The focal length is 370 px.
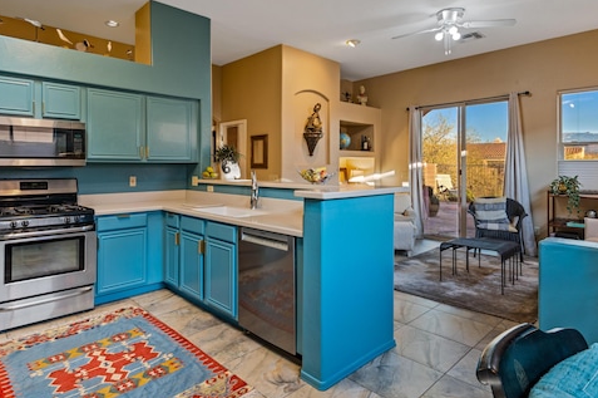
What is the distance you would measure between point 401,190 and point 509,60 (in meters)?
4.40

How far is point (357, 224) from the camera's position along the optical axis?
7.98 ft

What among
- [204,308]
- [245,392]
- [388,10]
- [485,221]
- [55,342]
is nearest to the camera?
[245,392]

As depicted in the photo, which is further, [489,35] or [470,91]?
[470,91]

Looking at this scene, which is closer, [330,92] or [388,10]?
[388,10]

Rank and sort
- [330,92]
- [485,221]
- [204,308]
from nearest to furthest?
[204,308]
[485,221]
[330,92]

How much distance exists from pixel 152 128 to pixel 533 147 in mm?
5326

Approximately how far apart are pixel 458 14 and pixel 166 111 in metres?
3.47

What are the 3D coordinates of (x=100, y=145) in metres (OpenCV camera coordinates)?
(-1.98, -0.54, 3.48)

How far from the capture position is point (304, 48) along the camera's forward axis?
5.39m

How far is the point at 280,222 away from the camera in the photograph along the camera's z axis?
2612 mm

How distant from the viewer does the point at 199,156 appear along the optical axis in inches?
166

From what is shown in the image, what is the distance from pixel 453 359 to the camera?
2.69m

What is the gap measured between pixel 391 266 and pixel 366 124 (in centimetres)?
484

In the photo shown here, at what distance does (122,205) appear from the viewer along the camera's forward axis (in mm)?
3780

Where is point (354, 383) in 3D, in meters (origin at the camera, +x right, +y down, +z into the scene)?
(0.32, 1.10, 2.35)

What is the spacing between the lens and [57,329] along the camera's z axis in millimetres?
2860

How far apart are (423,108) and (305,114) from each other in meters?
2.41

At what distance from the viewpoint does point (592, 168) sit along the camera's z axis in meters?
5.34

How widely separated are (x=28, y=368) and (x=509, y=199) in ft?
19.2

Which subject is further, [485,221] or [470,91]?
[470,91]

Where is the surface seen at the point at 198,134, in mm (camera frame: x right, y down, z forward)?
(-1185, -754, 4207)

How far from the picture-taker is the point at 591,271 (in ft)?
6.10
